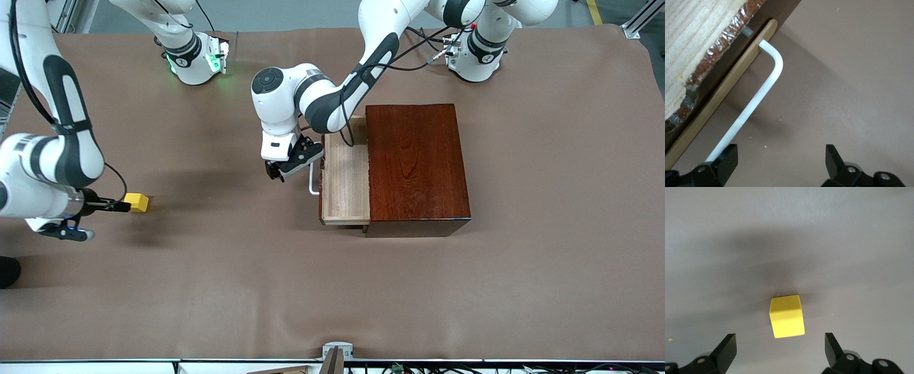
Question: Which side of the fingers is the white handle seen at (x=758, y=97) on, and how far over (inches)?
Answer: left 0.6 inches

Question: How far back from the lens is the white handle seen at (x=758, y=97) (inches)?
Answer: 4.8 inches

Question: Estimate the vertical offset, in the tool frame, from the end-effector axis to the white handle seen at (x=758, y=97). Give it in inches.
Answer: up 2.5 inches

